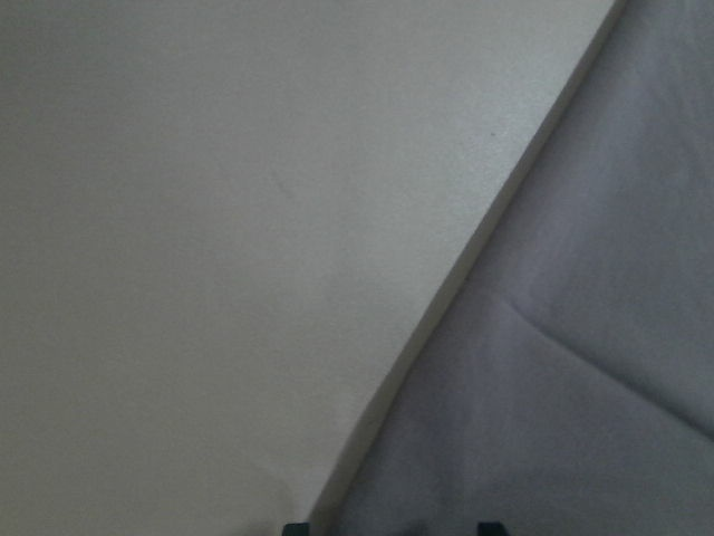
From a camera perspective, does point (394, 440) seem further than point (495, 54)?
No

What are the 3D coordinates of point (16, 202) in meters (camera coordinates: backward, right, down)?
(-0.140, -0.092, -0.018)

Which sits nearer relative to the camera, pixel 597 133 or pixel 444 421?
pixel 444 421

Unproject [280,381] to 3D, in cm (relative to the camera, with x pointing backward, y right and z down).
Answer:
(-16.0, -2.4, 3.4)

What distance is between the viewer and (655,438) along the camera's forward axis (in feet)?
0.679

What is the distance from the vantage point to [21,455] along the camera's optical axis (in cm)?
13.7

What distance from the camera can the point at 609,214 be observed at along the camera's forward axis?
20.8cm

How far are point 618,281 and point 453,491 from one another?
0.105 meters

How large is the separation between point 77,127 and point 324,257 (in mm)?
80

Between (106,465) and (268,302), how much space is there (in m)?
0.063

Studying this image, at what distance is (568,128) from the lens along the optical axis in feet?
0.669

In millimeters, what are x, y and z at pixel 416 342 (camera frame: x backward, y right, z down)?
(-177, 20, 24)

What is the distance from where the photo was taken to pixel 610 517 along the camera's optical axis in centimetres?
19.5

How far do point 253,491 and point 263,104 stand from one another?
4.69 inches

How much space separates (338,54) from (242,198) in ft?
0.195

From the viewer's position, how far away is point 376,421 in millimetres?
170

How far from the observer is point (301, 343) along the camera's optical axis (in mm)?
163

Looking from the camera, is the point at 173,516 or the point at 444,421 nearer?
the point at 173,516

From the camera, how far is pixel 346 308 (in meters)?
0.169

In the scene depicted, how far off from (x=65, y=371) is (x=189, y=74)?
0.304 feet

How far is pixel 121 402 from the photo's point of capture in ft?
0.477

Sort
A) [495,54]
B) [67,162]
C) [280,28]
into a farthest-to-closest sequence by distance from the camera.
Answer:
[495,54] > [280,28] > [67,162]

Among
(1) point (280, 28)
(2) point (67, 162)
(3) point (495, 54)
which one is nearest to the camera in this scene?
(2) point (67, 162)
